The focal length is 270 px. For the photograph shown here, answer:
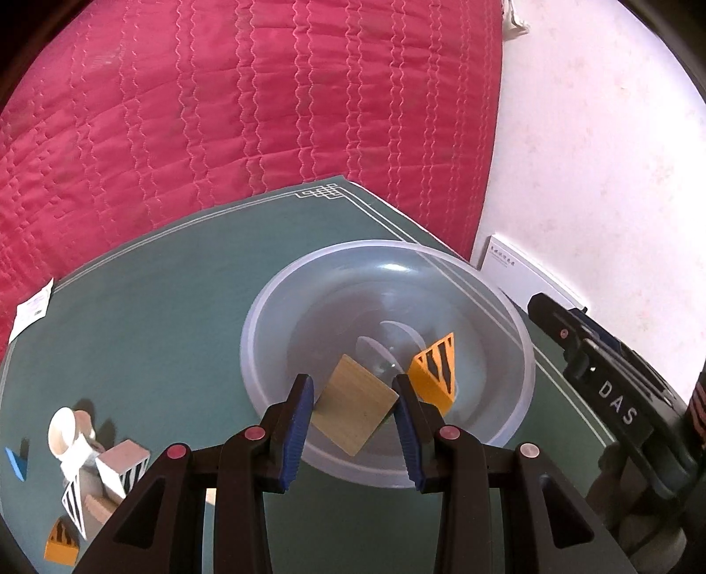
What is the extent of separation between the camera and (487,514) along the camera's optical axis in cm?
4.3

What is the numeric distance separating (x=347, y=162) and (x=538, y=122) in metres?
0.548

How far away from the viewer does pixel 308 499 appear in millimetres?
137

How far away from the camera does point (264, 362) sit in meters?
0.178

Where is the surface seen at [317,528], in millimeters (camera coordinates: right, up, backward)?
(-22, -133, -124)

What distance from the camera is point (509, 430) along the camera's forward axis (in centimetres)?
13.5

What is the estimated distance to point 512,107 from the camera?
0.505 metres

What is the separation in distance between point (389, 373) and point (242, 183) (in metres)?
0.416

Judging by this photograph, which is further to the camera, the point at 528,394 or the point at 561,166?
the point at 561,166

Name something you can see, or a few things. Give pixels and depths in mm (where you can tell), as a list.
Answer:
- paper slip (31,309)
- plain wooden block (353,413): 107 mm
- orange striped block (62,548)
- blue block (16,462)
- clear plastic bowl (283,305)

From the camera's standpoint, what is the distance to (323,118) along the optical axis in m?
0.405

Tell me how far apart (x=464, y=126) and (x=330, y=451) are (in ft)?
2.391

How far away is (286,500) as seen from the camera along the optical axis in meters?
0.135

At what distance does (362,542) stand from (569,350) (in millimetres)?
158

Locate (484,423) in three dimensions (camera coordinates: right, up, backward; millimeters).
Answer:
(89, -78, -158)

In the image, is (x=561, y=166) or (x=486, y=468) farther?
(x=561, y=166)

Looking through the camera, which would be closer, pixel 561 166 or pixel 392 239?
pixel 392 239

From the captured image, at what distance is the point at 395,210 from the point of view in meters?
0.404
